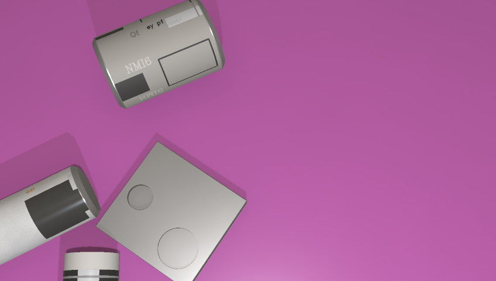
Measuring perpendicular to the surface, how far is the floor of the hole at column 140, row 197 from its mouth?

0.005 m

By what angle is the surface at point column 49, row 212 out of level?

22 degrees

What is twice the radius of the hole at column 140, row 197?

0.025 m

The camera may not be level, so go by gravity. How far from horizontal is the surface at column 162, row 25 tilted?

13 degrees

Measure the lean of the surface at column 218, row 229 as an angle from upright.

90 degrees

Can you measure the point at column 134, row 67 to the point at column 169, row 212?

0.140 m

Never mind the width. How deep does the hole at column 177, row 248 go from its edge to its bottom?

0.003 m

